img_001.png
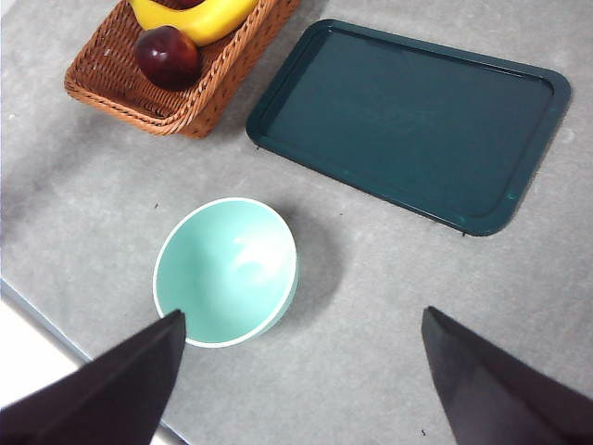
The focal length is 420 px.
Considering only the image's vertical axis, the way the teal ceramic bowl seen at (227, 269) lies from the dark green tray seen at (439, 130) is down.
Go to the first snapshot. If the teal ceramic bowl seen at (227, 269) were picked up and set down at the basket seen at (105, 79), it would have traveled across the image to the left.
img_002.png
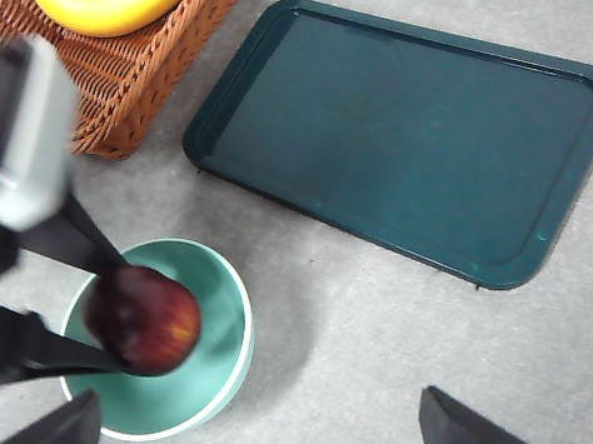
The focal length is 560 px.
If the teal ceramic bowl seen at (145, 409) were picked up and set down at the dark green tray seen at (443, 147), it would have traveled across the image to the right.
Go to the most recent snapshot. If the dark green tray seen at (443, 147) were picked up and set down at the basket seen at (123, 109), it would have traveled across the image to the left.
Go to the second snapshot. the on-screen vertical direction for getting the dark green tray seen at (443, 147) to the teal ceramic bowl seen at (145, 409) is down
